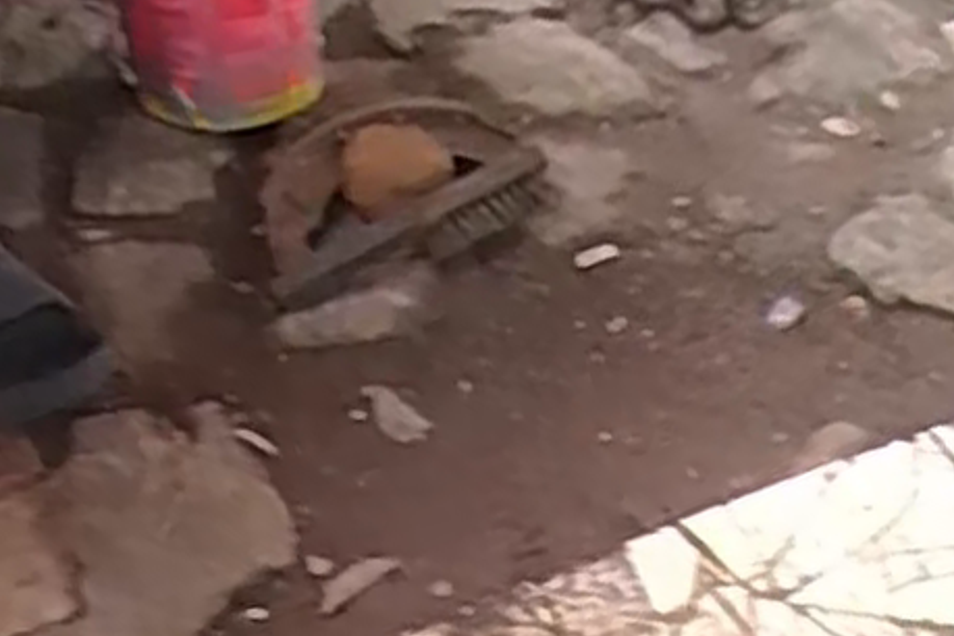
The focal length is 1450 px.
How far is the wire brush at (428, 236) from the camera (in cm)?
109.6
